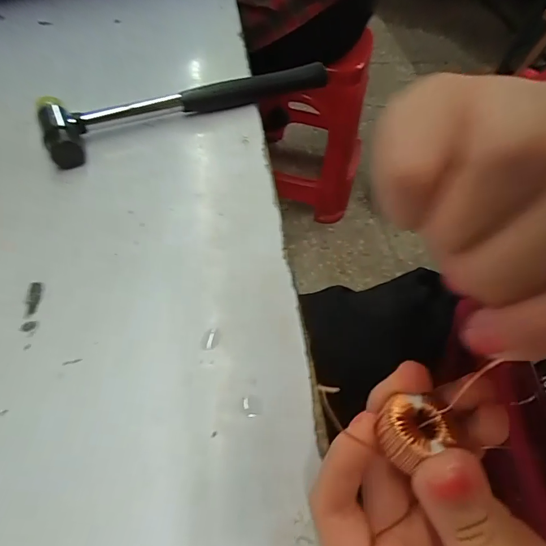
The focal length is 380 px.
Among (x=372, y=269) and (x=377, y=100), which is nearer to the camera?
(x=372, y=269)

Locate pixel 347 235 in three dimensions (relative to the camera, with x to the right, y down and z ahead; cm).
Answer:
(23.5, -11.6, 118.5)

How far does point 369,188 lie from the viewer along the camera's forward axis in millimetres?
1310

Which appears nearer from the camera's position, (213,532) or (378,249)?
(213,532)

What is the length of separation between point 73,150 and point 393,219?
1.126 m

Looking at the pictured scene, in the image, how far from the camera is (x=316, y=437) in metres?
0.180

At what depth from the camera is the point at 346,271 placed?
43.40 inches

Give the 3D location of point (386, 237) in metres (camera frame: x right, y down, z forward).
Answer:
(0.360, -0.114, 1.197)

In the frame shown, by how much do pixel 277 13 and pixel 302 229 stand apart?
1.904 ft

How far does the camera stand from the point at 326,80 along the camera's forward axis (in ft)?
1.115

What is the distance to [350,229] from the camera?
3.956 ft

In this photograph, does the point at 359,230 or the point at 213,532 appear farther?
the point at 359,230

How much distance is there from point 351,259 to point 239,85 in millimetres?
880

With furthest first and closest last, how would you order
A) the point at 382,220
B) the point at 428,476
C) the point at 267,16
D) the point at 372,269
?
the point at 382,220 → the point at 372,269 → the point at 267,16 → the point at 428,476

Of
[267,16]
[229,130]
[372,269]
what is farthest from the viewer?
[372,269]

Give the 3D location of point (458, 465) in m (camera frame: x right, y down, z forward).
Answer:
(0.054, 0.056, 0.109)

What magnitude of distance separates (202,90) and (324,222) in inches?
36.39

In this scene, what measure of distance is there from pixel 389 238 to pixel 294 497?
111.3 cm

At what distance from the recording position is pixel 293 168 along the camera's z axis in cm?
140.7

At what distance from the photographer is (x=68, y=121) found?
27.0 centimetres

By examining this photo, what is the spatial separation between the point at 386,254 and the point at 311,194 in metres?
0.297

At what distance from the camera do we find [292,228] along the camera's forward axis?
1.179m

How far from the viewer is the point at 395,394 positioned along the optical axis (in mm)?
128
